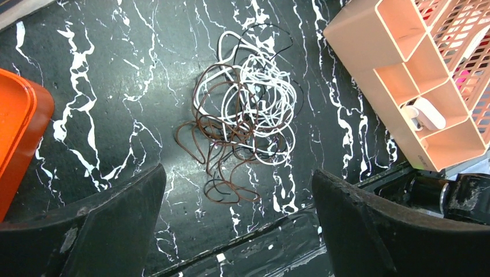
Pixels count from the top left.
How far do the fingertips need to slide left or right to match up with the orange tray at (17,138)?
left 16.9 centimeters
